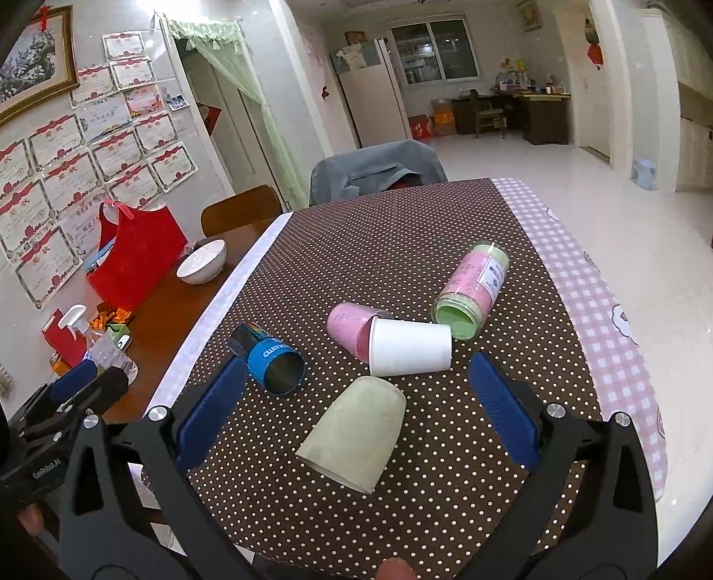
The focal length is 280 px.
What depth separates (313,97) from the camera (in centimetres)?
194.7

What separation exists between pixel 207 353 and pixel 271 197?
0.734 meters

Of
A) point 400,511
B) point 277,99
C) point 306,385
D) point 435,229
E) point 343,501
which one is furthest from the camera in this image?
point 277,99

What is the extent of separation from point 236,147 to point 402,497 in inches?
101.95

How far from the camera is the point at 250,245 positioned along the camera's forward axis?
76.9cm

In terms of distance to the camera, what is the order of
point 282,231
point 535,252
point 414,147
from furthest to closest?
point 414,147 > point 282,231 > point 535,252

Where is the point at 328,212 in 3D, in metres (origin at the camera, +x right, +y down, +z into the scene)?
(-0.081, -0.220, 0.766)

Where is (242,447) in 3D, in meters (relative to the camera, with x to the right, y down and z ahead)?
(-0.143, 0.202, 0.290)

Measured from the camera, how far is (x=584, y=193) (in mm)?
1659

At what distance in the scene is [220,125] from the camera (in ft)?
6.218

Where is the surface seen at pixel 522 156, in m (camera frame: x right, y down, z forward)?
(1.932, -1.530, 2.529)

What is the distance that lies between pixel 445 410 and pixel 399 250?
322 millimetres

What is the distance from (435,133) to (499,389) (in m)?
4.870

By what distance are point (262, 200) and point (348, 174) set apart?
360 millimetres

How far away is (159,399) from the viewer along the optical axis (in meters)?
0.385

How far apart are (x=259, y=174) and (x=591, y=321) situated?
256.1 cm

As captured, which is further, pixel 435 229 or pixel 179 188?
pixel 179 188

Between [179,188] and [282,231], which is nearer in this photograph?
[282,231]

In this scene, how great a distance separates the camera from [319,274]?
53.7 centimetres

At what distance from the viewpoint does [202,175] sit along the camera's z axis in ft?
4.244

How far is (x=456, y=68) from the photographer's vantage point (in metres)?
3.328

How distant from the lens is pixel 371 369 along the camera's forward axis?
290mm
